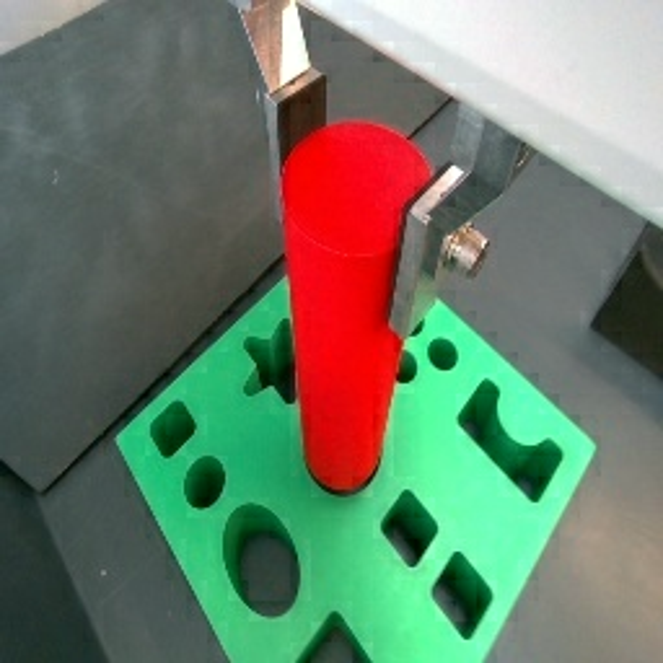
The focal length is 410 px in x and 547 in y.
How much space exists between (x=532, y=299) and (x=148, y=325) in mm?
352

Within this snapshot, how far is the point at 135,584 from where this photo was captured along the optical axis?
284 mm

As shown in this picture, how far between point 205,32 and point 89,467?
0.296 m

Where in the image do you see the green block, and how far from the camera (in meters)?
(224, 508), 0.256 meters

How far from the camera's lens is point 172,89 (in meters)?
0.345

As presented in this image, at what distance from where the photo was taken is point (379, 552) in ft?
0.796

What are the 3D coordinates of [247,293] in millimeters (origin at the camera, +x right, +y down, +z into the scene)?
(-75, -30, 397)

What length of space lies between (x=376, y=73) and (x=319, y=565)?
1.409 feet

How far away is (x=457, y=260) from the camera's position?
4.70 inches

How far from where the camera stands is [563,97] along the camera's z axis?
6.6cm

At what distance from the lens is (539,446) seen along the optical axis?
0.901 feet

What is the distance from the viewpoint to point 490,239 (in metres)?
0.422

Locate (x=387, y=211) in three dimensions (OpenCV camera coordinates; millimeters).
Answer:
(21, -30, 131)

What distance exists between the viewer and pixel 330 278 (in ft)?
0.433

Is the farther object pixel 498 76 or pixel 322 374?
pixel 322 374

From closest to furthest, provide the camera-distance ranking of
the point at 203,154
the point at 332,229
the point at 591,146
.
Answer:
the point at 591,146
the point at 332,229
the point at 203,154

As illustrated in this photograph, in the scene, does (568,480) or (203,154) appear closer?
(568,480)

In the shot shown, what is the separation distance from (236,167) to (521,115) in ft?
1.121
